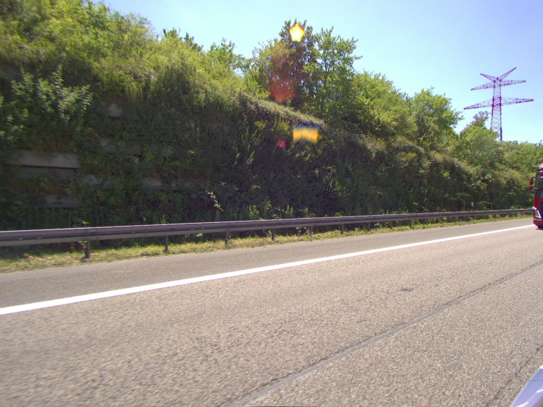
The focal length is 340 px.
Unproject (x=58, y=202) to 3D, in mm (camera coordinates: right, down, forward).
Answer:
(-6560, -33, 10566)

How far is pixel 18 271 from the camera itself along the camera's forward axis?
22.4 ft

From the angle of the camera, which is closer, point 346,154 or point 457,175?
point 346,154

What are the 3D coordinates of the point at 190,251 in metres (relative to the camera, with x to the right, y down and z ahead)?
(-2.24, 1.28, 9.41)

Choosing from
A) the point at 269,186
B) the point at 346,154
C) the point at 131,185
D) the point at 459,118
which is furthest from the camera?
the point at 459,118

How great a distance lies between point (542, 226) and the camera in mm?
18232

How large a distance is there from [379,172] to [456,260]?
13.6m

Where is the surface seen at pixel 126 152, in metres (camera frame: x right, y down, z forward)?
(-5.16, -1.76, 12.09)

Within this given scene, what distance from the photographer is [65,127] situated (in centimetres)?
1058

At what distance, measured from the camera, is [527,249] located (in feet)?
32.2

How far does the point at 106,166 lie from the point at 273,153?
716 centimetres

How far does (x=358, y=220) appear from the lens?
1493cm

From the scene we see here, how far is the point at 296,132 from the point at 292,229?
16.2ft

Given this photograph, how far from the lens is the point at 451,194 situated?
27.0 meters

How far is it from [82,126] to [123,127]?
1.35 meters

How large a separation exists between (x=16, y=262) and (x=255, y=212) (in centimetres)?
780

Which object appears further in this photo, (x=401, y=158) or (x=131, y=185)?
(x=401, y=158)

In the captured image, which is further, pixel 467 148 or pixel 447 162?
pixel 467 148

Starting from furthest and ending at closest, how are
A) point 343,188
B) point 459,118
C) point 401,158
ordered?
point 459,118 > point 401,158 > point 343,188

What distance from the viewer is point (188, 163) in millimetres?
13118

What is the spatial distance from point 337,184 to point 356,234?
4.30 meters

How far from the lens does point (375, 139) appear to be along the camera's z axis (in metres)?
22.1

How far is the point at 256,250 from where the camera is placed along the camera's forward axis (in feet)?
31.3
